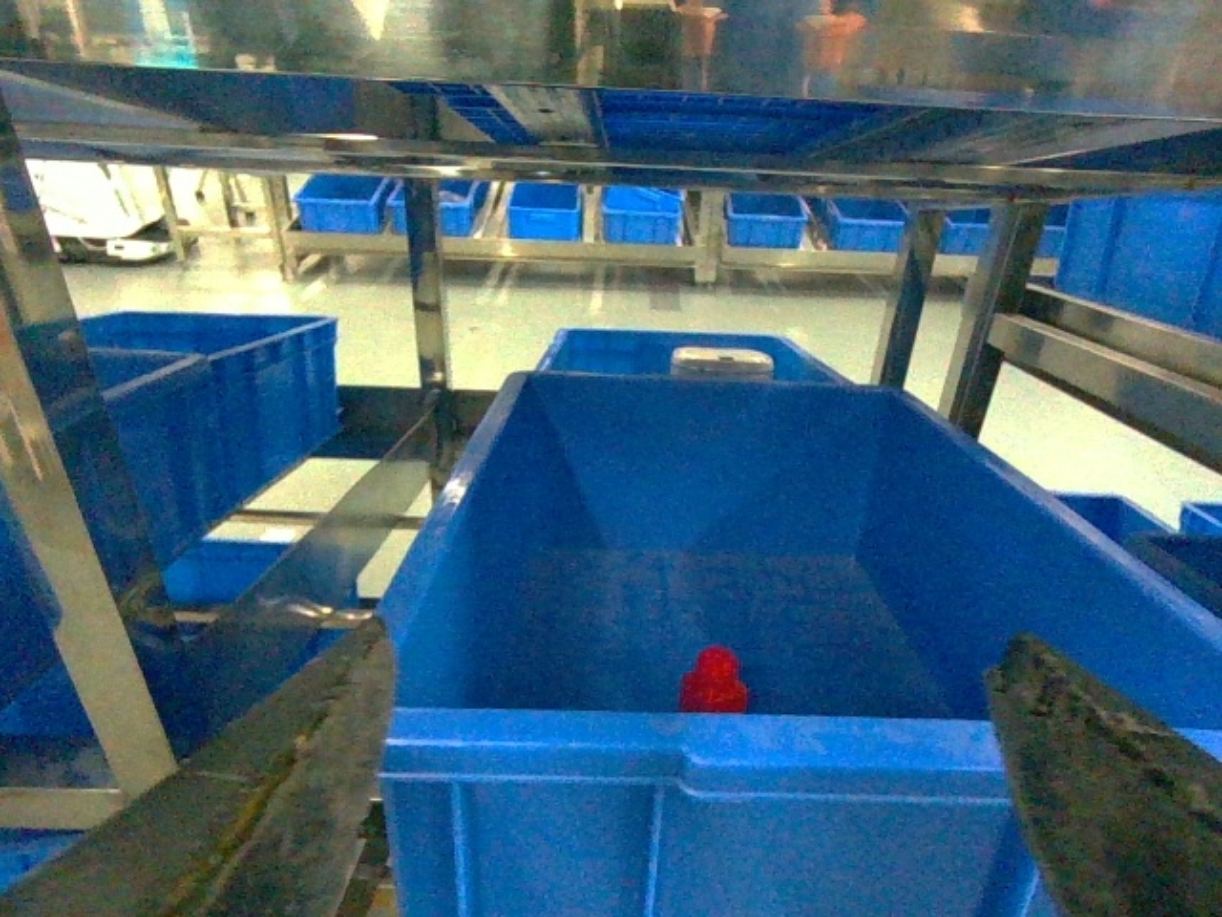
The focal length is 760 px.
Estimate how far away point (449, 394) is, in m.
1.112
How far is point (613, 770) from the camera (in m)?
0.235
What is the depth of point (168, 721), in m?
0.419
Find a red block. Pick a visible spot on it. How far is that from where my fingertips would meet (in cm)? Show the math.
Where the fingertips would meet: pixel (690, 647), depth ≈ 10.1 cm
Red block: pixel (716, 679), depth ≈ 47.0 cm
Forward = object depth - fingertip depth = 47.0 - 10.1 = 36.9 cm
Right of the fingertips ≈ 4.9 cm
Down from the fingertips ≈ 10.3 cm
Straight-line distance = √(forward² + right² + down²) = √(36.9² + 4.9² + 10.3²) = 38.6 cm
